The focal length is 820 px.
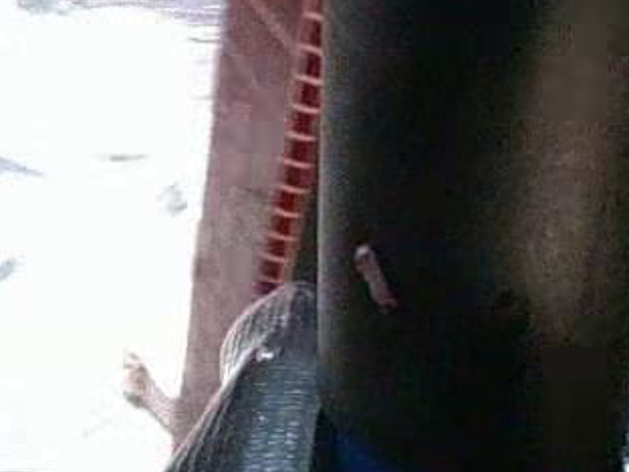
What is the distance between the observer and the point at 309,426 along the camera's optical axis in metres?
0.063

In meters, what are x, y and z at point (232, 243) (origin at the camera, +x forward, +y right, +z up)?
(0.622, -0.061, -0.005)

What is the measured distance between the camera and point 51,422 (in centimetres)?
104.4

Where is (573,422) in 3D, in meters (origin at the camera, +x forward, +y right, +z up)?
(0.056, 0.018, -0.013)

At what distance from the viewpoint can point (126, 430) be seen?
1.051 meters

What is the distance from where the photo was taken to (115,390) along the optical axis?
1.105 m

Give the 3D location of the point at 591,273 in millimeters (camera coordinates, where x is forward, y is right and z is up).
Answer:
(53, 18, -2)

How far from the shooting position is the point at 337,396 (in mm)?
60

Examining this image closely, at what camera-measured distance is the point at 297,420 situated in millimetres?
63

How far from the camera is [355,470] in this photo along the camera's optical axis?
0.198ft

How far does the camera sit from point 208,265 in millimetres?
702

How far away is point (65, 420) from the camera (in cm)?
105.1
